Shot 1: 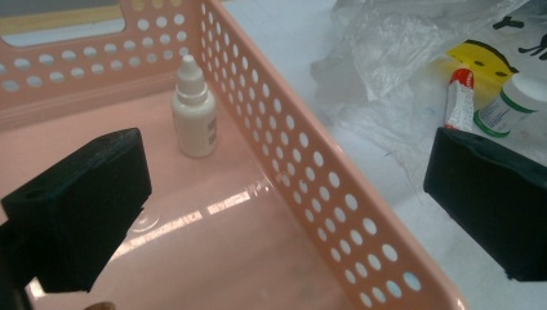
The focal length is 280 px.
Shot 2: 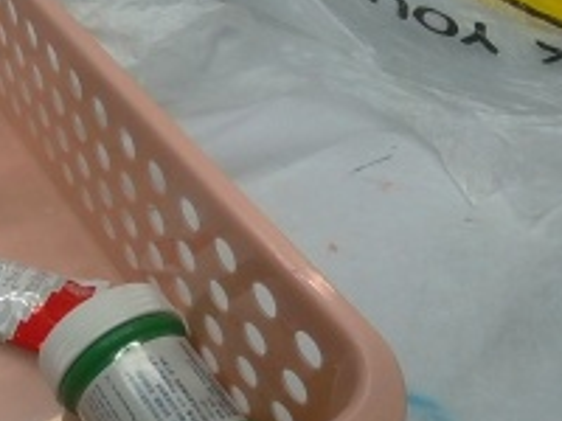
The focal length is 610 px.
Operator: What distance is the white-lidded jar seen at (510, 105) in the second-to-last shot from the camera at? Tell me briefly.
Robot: 269 mm or so.
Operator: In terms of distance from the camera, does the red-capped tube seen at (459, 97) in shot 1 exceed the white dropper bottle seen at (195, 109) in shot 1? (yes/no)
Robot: yes
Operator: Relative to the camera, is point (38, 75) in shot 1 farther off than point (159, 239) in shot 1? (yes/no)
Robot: yes
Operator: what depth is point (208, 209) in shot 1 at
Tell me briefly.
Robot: 204 mm.
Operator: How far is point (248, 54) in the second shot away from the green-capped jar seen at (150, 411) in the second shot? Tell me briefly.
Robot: My estimate is 212 mm.
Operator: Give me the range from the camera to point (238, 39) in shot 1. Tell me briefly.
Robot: Roughly 196 mm from the viewpoint.
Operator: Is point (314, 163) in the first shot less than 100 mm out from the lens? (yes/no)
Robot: no
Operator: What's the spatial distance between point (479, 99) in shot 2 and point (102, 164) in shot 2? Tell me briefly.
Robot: Approximately 202 mm.
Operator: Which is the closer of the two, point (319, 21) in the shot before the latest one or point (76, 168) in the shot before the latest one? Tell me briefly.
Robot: Point (76, 168) in the shot before the latest one sits closer.
